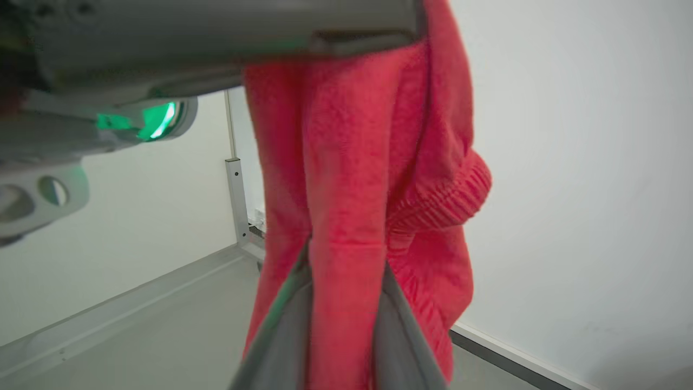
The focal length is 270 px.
Less than 5 inches between the lens and point 320,43?
(A) No (B) Yes
(B)
In the actual world, point 625,28 is how far from point 596,132?
(A) 12.3 inches (B) 5.8 inches
(B)
So how far away from us is point 611,245 in this picture?
(A) 11.6 inches (B) 8.0 inches (C) 16.7 inches
(C)
How far does point 596,132 lie from the point of view of this shot?
(A) 15.6 inches (B) 6.7 inches (C) 10.2 inches
(A)
